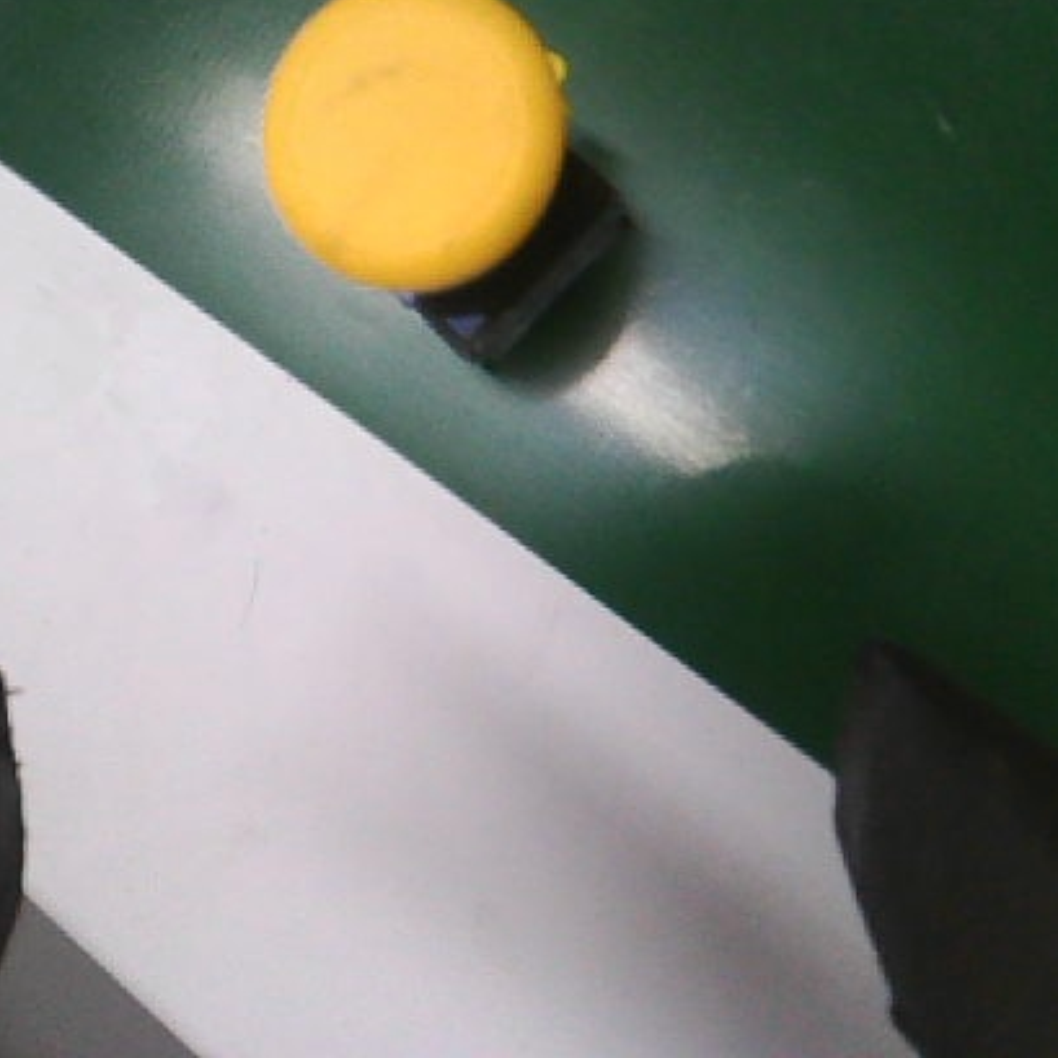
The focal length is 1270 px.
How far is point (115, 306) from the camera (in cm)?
31.2
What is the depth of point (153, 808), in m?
0.303
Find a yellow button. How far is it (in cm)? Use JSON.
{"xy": [415, 120], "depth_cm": 15.0}
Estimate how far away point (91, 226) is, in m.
0.242
